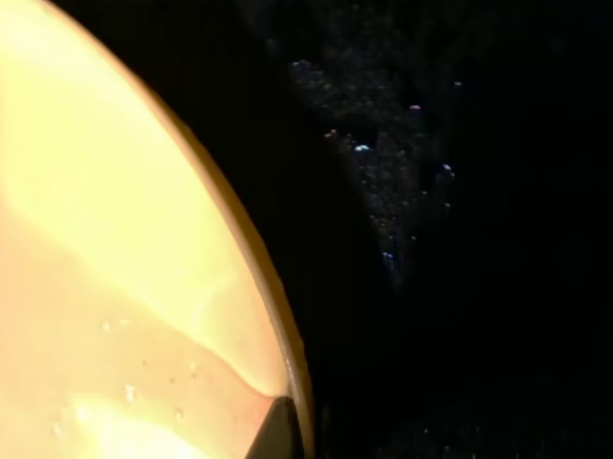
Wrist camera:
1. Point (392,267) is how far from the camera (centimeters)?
Around 9.1 centimeters.
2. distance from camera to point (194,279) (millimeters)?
Around 104 millimeters.
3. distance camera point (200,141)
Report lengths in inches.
Around 3.9 inches.
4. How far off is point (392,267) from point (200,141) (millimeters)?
Around 43 millimeters.
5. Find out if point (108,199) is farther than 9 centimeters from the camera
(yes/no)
Yes.
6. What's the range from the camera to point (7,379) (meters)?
Around 0.129 meters.
